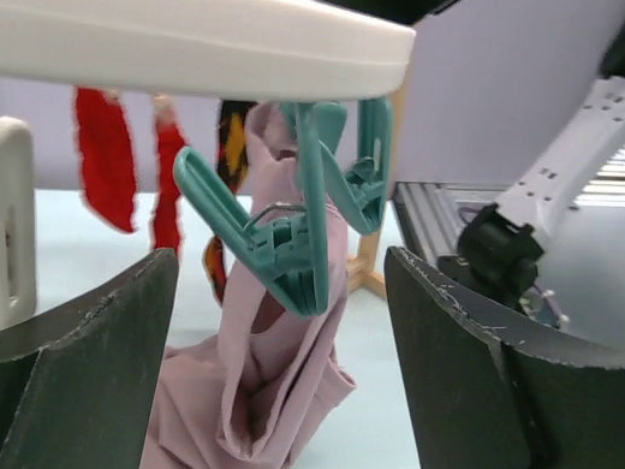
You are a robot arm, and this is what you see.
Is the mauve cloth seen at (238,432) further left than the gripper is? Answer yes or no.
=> Yes
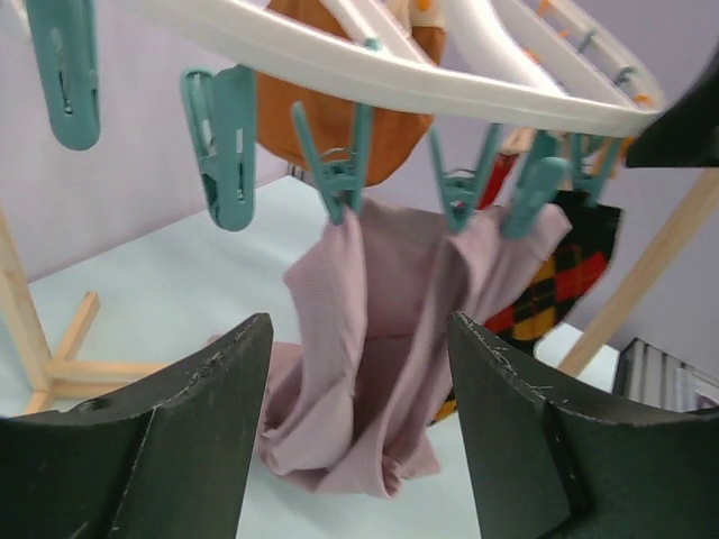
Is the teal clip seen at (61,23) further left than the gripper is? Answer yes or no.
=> Yes
